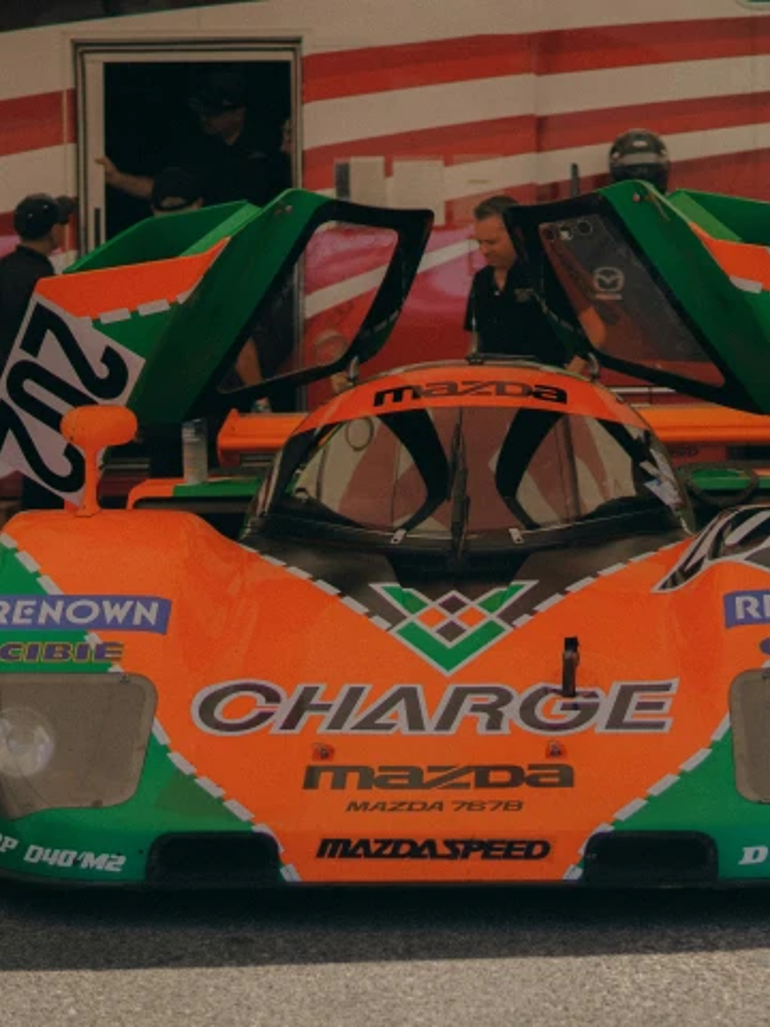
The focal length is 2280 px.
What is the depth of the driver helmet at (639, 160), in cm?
949.6
